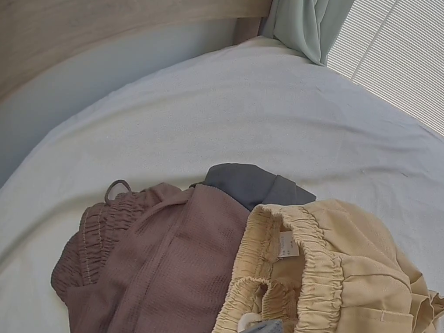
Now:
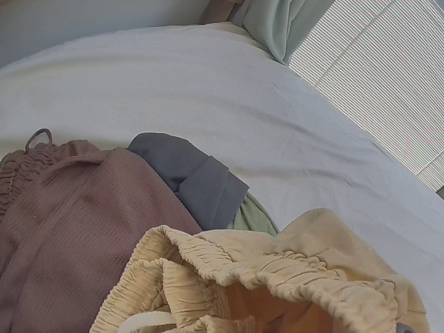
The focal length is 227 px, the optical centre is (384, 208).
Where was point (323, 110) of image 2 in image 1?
[369, 103]
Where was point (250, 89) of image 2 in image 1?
[297, 99]
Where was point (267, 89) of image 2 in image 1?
[312, 95]
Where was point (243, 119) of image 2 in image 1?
[297, 131]
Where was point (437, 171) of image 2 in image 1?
out of view
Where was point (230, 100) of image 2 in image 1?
[281, 115]
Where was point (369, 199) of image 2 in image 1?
[426, 186]
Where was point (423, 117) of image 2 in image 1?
out of view
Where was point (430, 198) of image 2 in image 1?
out of view
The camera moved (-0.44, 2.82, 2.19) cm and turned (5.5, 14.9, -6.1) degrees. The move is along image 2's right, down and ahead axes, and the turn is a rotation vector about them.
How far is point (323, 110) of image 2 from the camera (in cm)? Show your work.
Match in image 1: (369, 103)
Lens distortion: too large to triangulate
Estimated depth ≈ 81.9 cm
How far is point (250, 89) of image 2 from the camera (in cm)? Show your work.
Match in image 1: (297, 99)
Lens distortion: too large to triangulate
Estimated depth ≈ 48.3 cm
